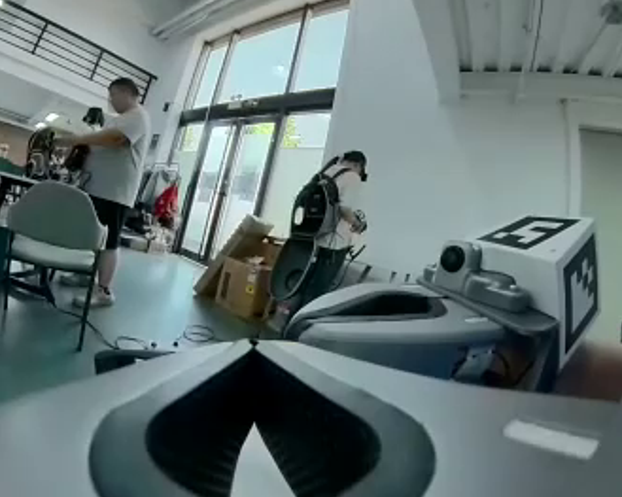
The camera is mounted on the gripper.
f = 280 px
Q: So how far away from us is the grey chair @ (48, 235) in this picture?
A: 90 cm
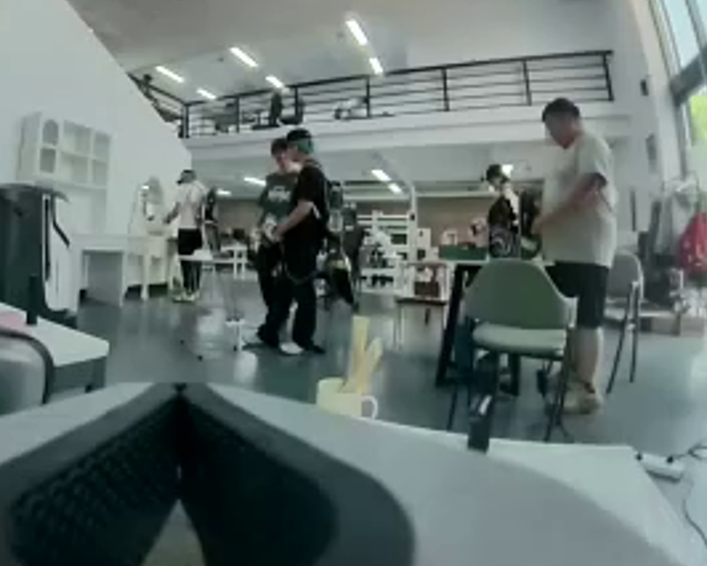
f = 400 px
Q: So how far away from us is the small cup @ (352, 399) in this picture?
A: 79 cm
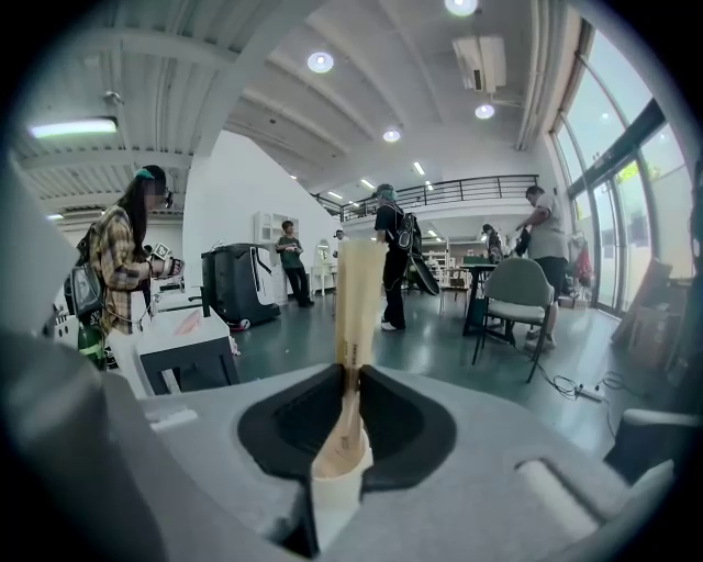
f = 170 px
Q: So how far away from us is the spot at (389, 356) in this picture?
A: 130 cm
